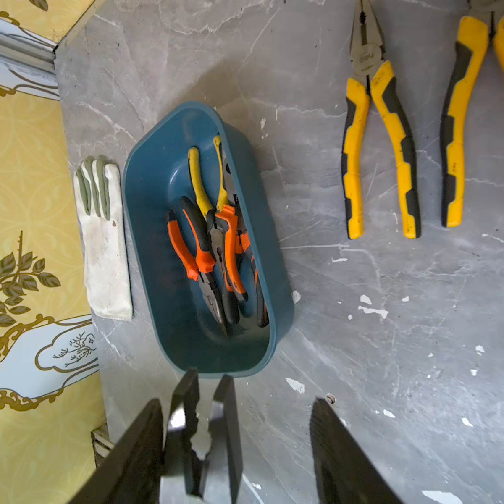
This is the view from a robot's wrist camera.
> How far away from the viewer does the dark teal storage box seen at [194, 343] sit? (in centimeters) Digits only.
33.7
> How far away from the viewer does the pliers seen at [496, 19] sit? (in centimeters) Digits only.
17.3
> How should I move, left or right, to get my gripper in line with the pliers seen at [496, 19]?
right
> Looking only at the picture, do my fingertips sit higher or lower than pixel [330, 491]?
higher
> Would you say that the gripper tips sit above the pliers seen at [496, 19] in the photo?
no
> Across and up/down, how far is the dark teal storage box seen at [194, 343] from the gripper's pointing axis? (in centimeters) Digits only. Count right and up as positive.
(-4.6, -15.2)
